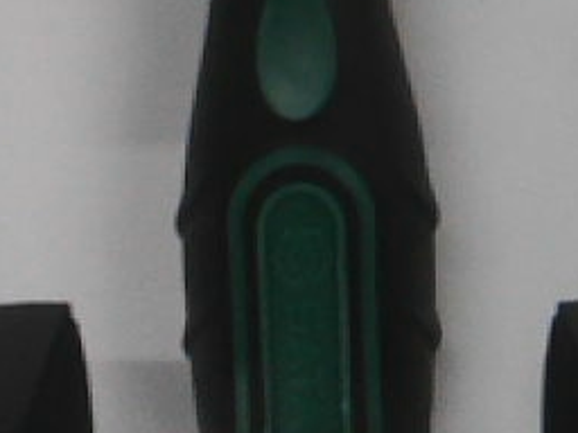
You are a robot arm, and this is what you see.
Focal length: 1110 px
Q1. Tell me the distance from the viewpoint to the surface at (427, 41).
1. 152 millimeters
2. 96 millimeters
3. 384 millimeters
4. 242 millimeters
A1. 1. 152 millimeters

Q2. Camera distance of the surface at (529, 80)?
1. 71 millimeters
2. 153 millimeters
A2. 2. 153 millimeters

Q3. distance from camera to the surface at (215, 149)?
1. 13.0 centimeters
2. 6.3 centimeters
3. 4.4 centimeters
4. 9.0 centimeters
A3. 1. 13.0 centimeters

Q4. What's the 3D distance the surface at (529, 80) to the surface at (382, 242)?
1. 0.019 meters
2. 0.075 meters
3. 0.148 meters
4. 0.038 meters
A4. 4. 0.038 meters

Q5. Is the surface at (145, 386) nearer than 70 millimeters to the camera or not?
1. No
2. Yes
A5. 1. No

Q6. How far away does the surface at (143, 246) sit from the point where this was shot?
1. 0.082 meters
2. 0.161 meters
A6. 2. 0.161 meters

